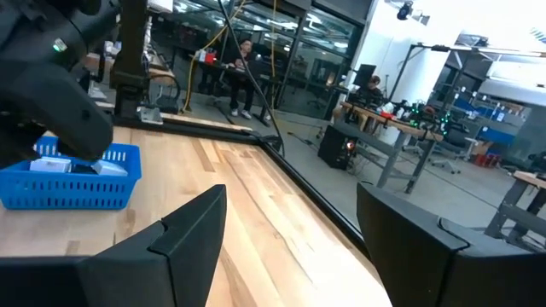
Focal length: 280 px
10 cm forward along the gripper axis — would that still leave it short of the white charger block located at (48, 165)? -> Yes
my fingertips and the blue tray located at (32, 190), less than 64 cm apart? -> Yes
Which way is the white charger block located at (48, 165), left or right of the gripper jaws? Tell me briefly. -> From what I can see, left.
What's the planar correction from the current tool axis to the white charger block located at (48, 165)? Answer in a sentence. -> Shift 29.8 cm left and 8.5 cm down.
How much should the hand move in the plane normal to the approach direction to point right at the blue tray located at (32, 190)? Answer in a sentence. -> The gripper should go 29.0 cm left and 10.1 cm down.
